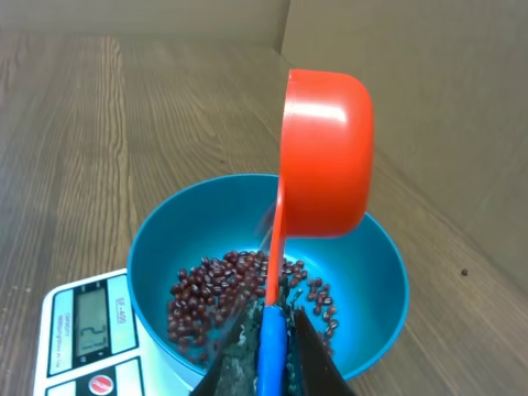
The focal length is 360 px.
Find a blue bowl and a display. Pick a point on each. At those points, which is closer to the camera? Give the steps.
Blue bowl: at (202, 223), depth: about 27.6 cm
Display: at (92, 334), depth: about 25.0 cm
Comparison: 25.0 < 27.6
Answer: display
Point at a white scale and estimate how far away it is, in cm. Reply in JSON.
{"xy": [102, 359], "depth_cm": 23.5}
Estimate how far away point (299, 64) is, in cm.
81.2
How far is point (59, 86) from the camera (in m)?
0.584
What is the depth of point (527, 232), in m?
0.368
